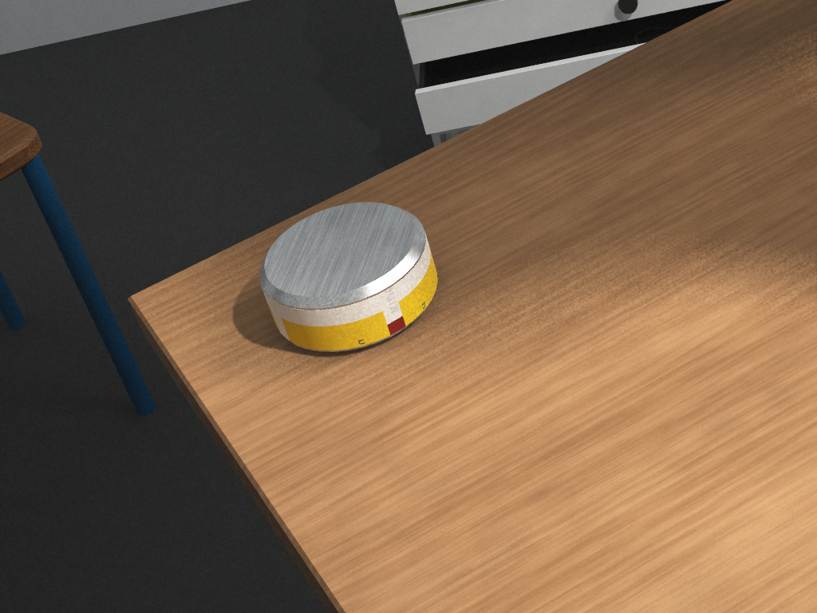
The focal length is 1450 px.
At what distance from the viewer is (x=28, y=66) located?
3.13 meters

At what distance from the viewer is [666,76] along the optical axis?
835mm

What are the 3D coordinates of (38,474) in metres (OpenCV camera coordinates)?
(-0.514, 0.233, 2.017)

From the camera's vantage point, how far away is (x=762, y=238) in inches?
27.36

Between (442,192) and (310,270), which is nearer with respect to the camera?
(310,270)

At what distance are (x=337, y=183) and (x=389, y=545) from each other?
1.87 m

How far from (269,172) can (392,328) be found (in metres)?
1.86

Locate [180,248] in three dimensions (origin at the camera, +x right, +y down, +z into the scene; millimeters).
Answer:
(-376, -95, 2396)

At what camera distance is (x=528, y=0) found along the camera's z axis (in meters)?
2.04

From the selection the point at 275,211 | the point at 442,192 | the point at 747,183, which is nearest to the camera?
the point at 747,183

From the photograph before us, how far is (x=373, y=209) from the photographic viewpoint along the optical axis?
0.73 meters

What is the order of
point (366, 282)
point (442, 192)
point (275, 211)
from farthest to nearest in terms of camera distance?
point (275, 211), point (442, 192), point (366, 282)

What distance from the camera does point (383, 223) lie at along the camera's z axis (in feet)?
2.37

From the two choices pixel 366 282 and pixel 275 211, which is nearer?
pixel 366 282

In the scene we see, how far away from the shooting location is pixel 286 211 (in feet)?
7.89

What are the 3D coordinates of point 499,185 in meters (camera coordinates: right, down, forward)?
(0.050, -0.066, 0.787)

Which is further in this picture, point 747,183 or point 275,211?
point 275,211

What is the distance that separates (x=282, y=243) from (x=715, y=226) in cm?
21.5

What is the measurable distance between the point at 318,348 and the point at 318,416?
43mm

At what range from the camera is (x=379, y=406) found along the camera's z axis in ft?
2.18

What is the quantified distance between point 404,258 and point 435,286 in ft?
0.10

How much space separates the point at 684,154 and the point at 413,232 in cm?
16.2

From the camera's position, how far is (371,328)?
0.69 m
